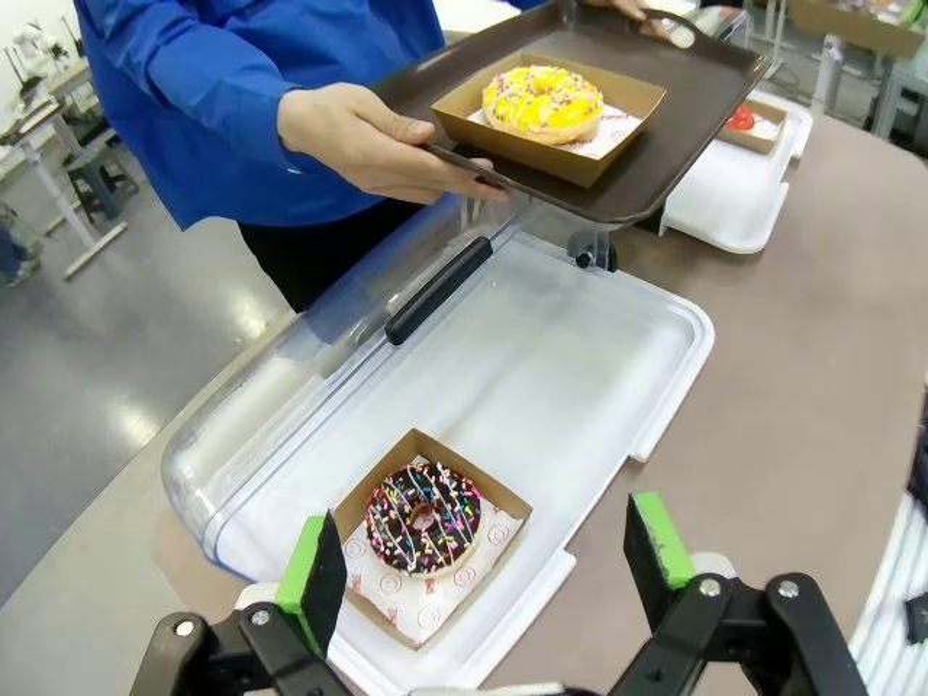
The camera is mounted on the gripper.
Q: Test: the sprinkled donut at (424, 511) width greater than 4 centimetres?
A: yes
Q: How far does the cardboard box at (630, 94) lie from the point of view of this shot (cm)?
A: 38.5
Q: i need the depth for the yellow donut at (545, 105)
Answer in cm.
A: 36.3
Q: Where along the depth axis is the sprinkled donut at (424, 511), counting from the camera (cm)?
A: 39.6
